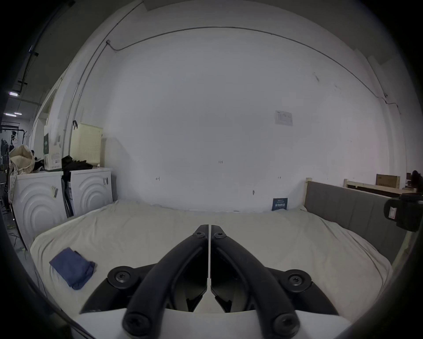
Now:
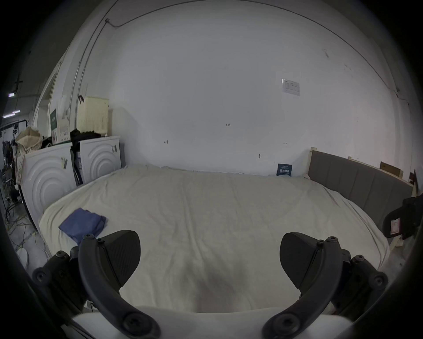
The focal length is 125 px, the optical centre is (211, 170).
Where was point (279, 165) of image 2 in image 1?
[274, 199]
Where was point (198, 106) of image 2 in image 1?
[190, 143]
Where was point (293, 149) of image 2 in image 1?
[288, 182]
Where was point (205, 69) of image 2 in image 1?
[197, 103]
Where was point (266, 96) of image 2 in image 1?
[258, 130]
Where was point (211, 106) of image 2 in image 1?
[204, 143]
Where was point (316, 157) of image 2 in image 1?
[311, 188]
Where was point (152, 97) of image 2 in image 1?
[145, 131]
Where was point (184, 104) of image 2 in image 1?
[176, 140]
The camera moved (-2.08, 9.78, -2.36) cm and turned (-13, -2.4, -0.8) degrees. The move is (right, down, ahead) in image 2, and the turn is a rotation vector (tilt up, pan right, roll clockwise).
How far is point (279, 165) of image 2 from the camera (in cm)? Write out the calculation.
Same point in image 1: (274, 199)
Lens distortion: too large to triangulate
Depth by eye ≈ 119.1 cm
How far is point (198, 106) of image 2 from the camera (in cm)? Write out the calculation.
Same point in image 1: (190, 143)
Lens distortion: too large to triangulate
Depth by eye ≈ 113.0 cm
